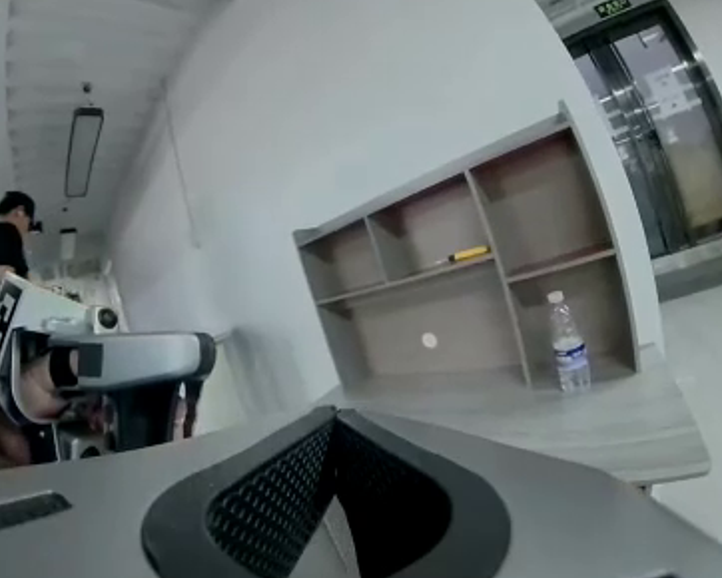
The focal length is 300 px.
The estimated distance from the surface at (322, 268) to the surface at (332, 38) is 83.3 cm.
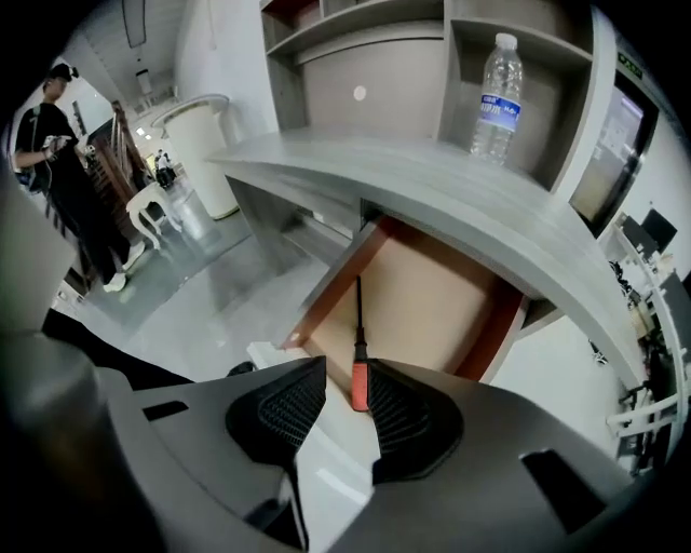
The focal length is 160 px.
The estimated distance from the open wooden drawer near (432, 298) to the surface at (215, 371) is 99.2 cm.
